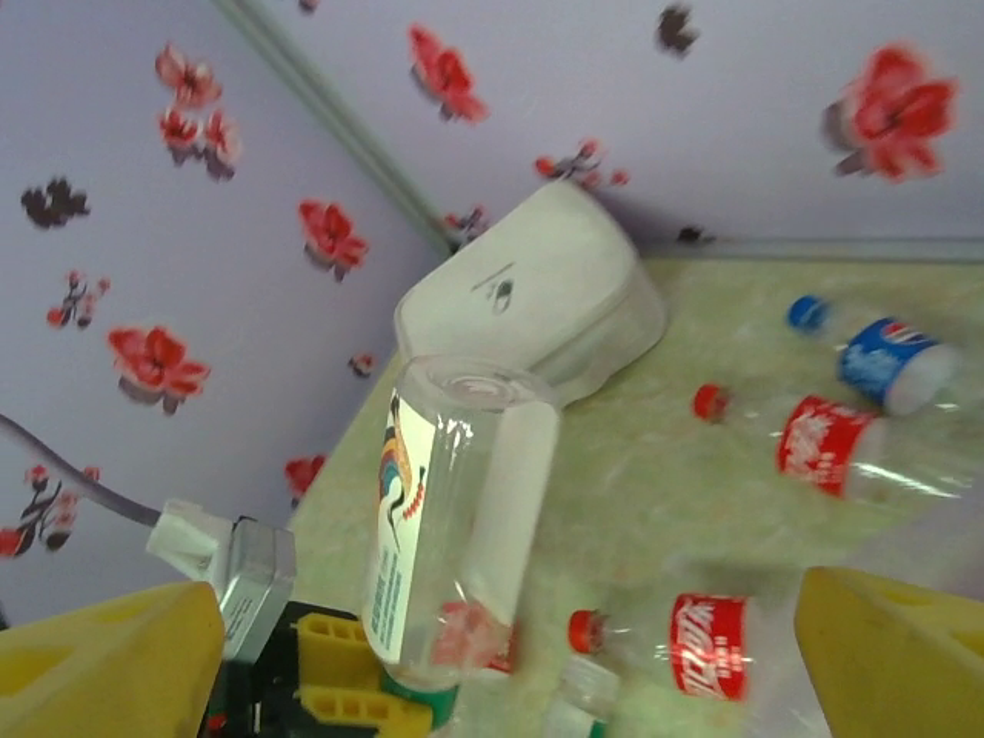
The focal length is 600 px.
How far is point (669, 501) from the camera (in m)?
0.49
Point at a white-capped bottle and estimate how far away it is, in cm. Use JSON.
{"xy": [578, 711], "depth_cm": 40.7}
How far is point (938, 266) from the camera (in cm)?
47.8
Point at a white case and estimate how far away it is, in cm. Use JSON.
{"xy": [551, 295], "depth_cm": 57.5}
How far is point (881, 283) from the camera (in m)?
0.49
